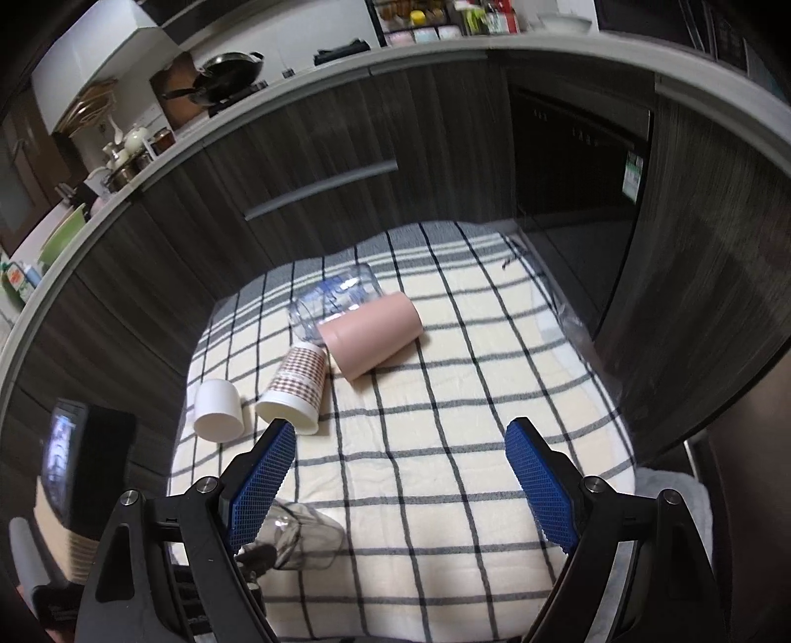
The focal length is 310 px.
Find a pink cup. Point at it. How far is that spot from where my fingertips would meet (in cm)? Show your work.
Where the fingertips would meet: at (403, 424), depth: about 12.9 cm
Pink cup: at (361, 338), depth: about 32.6 cm
Ahead = object depth - fingertip depth = 32.6 - 12.9 = 19.7 cm
Right of the fingertips: about -4.4 cm
Down from the fingertips: about -3.9 cm
Total distance = sqrt(ahead^2 + right^2 + down^2) = sqrt(19.7^2 + (-4.4)^2 + (-3.9)^2) = 20.6 cm
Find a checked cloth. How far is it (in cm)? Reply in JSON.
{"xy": [443, 557], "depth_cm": 22.6}
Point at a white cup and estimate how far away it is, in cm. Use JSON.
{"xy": [218, 407], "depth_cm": 31.4}
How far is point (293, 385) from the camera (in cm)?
30.8
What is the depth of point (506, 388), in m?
0.314
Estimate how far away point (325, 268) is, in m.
0.516
